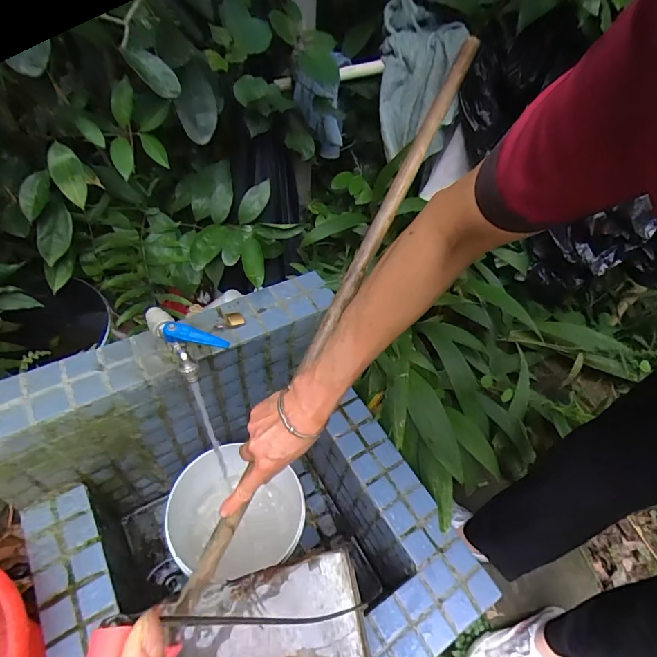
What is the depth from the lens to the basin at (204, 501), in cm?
88.3
